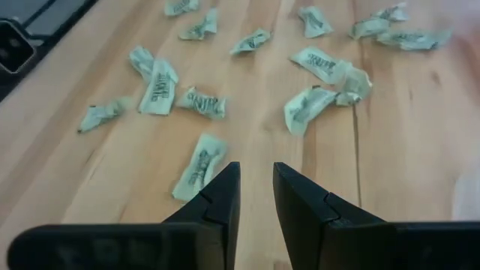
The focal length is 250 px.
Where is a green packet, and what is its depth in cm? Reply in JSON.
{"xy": [211, 148], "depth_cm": 21.2}
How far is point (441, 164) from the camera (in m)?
0.194
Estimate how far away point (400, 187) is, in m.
0.186
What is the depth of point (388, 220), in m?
0.173
